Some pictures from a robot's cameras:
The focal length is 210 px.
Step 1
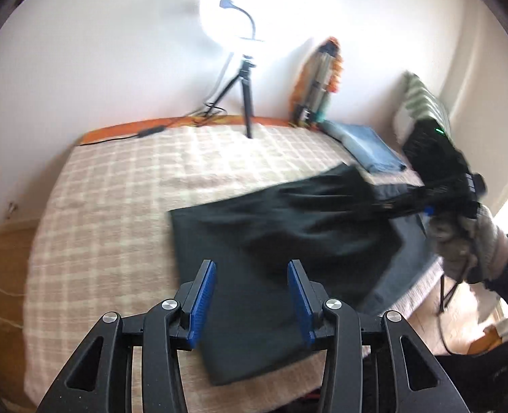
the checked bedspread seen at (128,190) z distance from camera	30.1 cm
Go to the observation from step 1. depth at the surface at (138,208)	28.1 cm
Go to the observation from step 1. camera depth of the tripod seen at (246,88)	45.9 cm
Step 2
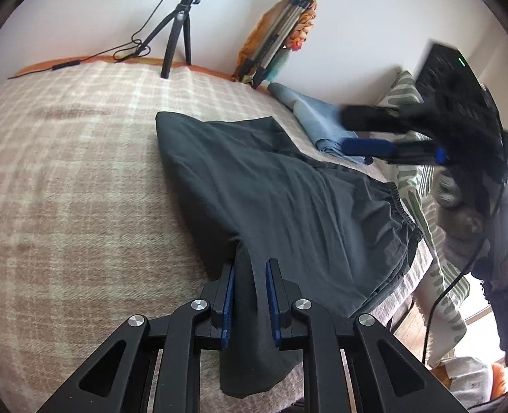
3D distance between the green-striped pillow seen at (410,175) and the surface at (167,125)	79.9 cm
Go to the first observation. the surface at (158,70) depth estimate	41.0 cm
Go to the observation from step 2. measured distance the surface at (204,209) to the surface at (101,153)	13.5 cm
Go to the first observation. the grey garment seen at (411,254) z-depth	31.5 cm
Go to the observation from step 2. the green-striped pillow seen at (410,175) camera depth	60.6 cm
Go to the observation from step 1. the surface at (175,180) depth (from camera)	33.4 cm
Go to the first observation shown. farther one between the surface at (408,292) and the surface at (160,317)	The surface at (408,292)
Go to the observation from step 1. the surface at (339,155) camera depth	54.8 cm
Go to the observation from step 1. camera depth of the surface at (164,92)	46.5 cm
